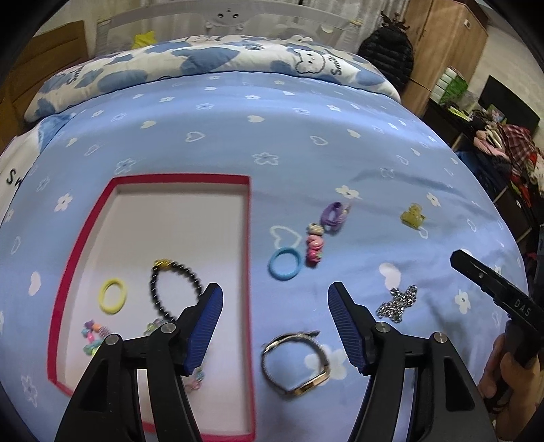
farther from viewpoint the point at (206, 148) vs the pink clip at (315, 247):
point at (206, 148)
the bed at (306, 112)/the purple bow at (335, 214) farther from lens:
bed
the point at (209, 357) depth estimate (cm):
15.3
